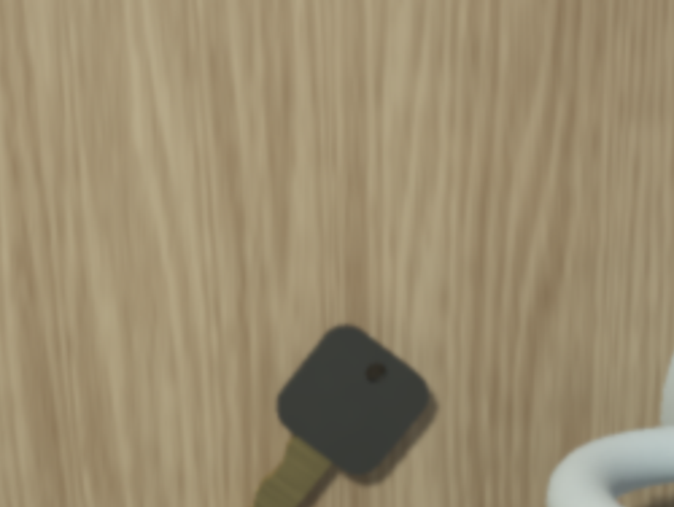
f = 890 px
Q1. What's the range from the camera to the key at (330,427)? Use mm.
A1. about 172 mm

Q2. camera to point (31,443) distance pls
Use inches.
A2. about 6.6 in

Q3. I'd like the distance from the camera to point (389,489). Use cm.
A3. about 17.8 cm

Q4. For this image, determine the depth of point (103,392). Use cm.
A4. about 16.9 cm

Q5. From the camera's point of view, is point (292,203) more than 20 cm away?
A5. no

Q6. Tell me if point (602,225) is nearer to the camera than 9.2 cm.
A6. no

